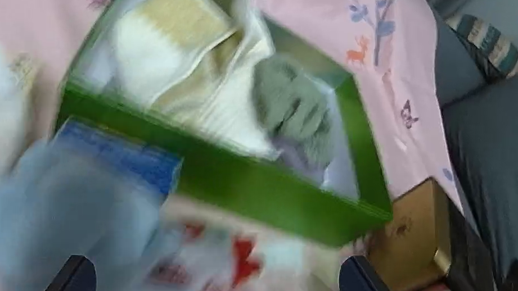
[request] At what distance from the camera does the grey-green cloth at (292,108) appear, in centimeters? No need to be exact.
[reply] 26 centimeters.
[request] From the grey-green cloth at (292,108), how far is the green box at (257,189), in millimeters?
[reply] 72 millimeters.
